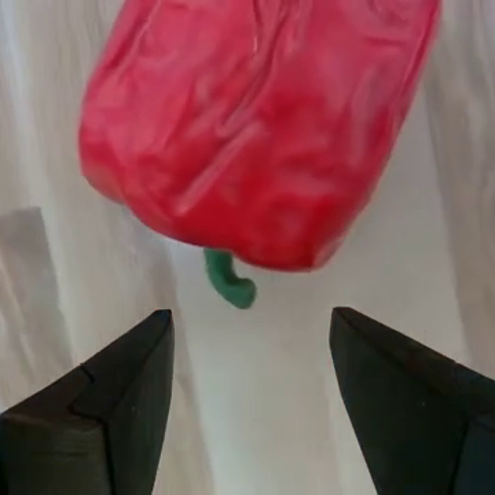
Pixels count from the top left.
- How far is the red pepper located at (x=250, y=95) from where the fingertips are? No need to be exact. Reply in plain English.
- Measured at the fingertips, my distance to the red pepper located at (x=250, y=95) is 2 in.
